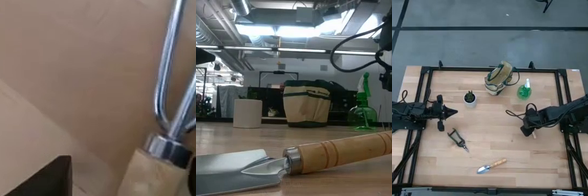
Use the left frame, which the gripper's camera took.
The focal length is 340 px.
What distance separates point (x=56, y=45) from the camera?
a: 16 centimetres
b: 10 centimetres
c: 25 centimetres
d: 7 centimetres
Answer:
b: 10 centimetres
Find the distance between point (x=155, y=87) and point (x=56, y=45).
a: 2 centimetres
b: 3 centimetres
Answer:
b: 3 centimetres
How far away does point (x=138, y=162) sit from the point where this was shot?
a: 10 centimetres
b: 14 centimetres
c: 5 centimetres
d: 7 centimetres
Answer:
a: 10 centimetres
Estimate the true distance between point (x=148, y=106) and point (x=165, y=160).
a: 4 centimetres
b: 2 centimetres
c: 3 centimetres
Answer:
b: 2 centimetres
